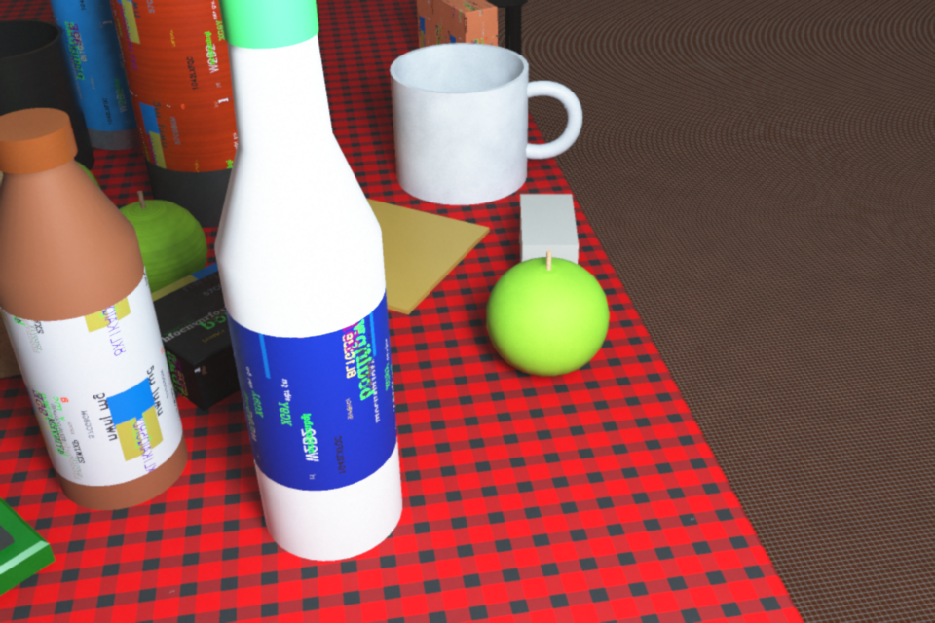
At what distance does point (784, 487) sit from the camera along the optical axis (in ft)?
5.414

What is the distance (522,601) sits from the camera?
40.3cm

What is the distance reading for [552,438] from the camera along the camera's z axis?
48.2cm

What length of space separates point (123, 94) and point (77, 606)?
1.438ft

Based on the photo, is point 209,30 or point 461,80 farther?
point 461,80

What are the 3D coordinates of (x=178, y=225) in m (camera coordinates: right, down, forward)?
(-0.160, -0.048, 0.561)

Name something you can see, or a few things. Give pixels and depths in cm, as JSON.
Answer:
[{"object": "mug", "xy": [468, 126], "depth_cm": 64.2}]

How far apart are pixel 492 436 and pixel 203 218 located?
275 mm

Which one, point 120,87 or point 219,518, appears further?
point 120,87

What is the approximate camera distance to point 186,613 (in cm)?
40.1

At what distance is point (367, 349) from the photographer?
375 mm

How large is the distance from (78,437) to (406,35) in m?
0.618

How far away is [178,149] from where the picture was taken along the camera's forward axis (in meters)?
0.625

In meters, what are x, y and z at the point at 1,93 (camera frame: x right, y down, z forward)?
(-0.302, -0.141, 0.657)

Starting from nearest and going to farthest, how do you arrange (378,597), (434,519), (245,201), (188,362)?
(245,201), (378,597), (434,519), (188,362)

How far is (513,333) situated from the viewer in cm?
49.1

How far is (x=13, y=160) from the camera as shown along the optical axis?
367mm

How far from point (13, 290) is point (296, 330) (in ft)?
0.385
